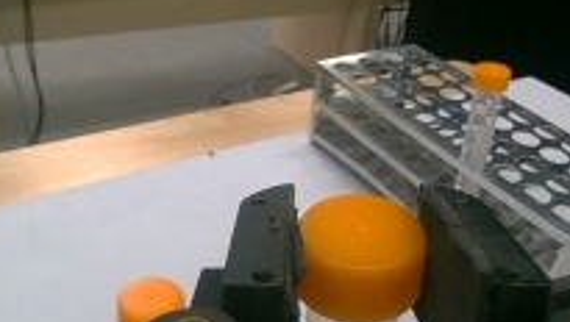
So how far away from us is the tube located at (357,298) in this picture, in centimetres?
I'd say 10cm.
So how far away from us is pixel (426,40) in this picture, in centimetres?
The camera is 156cm from pixel (426,40).
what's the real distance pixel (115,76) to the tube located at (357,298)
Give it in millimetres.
It comes to 2240mm.
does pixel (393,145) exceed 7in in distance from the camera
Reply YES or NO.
YES
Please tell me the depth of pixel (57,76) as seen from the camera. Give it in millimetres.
I'd say 2180mm.
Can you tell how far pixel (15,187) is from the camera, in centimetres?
About 46cm from the camera.
